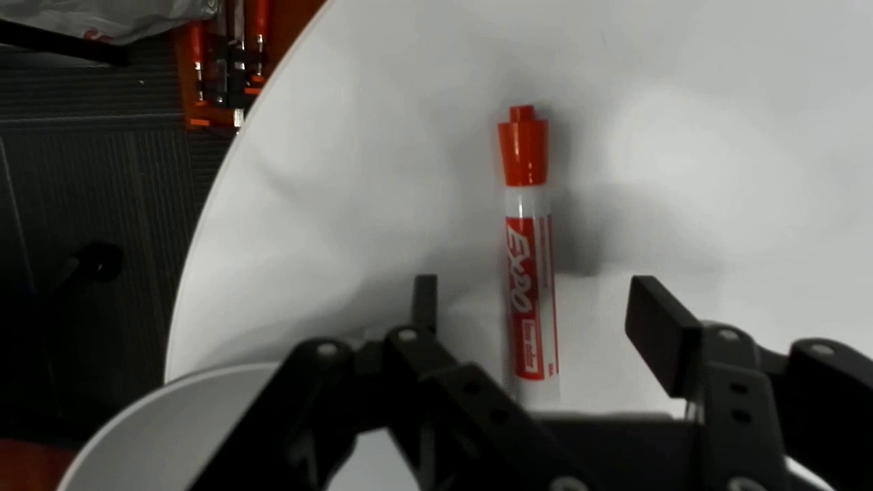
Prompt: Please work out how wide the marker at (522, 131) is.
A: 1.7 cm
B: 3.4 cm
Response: A

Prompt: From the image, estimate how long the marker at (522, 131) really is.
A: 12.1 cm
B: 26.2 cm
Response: A

